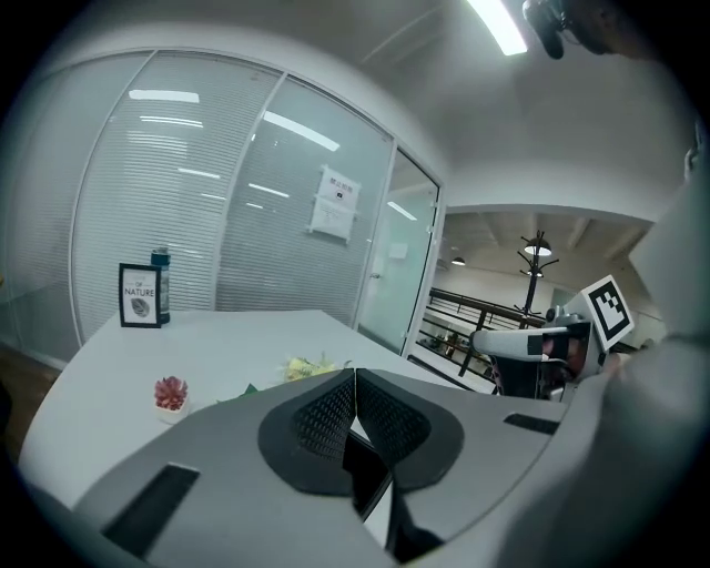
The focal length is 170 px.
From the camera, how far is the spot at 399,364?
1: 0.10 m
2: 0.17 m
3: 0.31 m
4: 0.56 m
4
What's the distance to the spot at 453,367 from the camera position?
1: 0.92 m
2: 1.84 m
2
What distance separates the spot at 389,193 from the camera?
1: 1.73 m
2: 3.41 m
1
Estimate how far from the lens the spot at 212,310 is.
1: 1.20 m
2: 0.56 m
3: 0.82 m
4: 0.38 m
3
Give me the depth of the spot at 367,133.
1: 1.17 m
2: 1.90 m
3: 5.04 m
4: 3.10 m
1
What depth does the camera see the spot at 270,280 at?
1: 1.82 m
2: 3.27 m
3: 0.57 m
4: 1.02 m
4
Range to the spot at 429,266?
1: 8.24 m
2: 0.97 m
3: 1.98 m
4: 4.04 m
3
